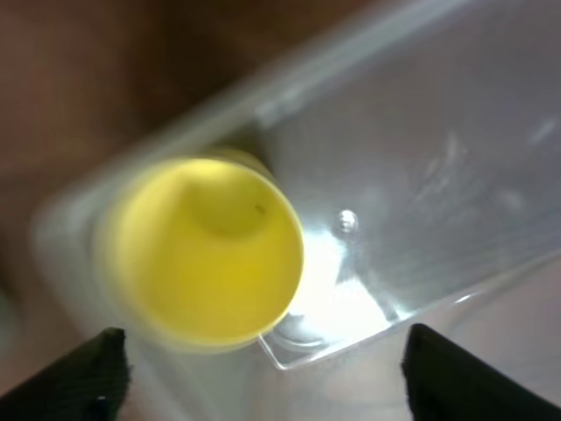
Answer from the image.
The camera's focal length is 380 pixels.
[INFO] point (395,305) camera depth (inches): 10
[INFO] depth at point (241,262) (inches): 8
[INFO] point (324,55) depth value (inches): 8
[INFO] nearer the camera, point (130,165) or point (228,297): point (228,297)
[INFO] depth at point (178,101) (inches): 8
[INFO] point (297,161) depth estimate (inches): 9
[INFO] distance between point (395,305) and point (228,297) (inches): 5
